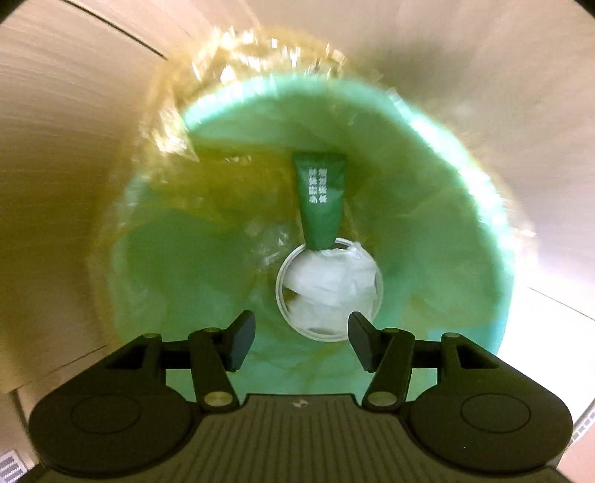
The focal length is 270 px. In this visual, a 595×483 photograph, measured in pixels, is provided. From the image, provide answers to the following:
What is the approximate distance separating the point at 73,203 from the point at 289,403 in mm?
210

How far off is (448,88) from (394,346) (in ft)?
0.397

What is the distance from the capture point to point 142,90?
15.2 cm

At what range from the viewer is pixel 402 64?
0.358 feet

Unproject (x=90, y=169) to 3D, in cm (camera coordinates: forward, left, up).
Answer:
(15.8, 15.4, 6.2)

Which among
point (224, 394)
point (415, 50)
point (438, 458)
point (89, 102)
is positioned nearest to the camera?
point (438, 458)

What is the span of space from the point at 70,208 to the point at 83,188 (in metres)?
0.019

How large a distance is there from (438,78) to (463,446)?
0.145 metres

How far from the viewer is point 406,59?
0.346 feet

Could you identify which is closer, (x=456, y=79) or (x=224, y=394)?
(x=224, y=394)

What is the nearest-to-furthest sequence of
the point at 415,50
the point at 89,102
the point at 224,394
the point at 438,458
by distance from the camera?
the point at 438,458
the point at 224,394
the point at 415,50
the point at 89,102

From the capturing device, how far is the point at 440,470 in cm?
3.4

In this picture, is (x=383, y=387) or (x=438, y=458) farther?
(x=383, y=387)

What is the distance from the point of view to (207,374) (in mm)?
67

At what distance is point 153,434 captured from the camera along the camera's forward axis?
0.040 m

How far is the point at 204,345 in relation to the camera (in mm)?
84

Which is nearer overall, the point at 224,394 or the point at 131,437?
the point at 131,437

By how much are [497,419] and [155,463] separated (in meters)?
0.070

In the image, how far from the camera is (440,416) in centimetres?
4.7

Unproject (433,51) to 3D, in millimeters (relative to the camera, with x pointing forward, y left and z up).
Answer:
(93, -62, 93)

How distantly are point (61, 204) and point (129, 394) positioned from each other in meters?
0.182

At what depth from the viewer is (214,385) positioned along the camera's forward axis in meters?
0.062

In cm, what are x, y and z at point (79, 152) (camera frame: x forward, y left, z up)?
(14.5, 15.7, 7.1)
